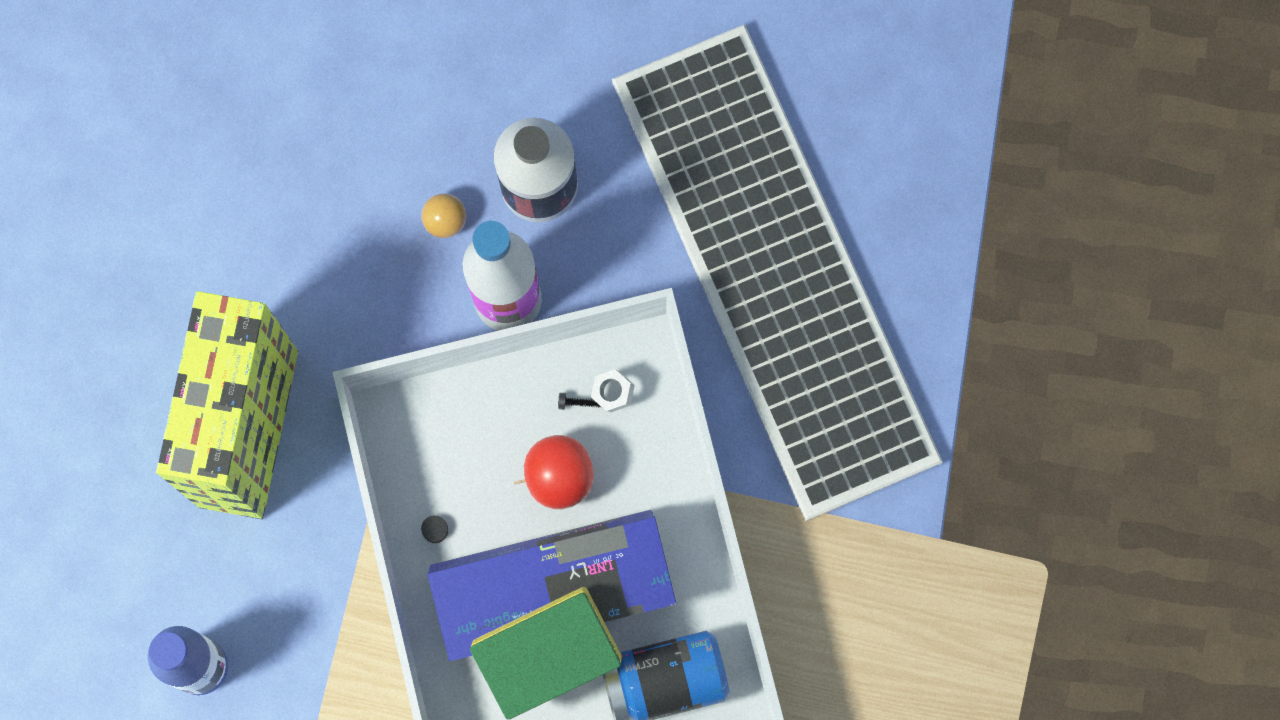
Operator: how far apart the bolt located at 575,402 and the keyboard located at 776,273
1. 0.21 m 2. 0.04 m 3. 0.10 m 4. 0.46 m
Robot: 1
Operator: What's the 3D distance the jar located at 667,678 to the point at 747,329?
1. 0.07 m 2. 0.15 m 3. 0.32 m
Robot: 3
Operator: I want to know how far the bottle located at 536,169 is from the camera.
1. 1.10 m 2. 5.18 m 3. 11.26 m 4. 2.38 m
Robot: 4
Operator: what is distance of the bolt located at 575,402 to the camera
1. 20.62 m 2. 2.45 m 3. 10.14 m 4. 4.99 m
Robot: 2
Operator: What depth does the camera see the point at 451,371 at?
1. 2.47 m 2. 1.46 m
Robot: 1
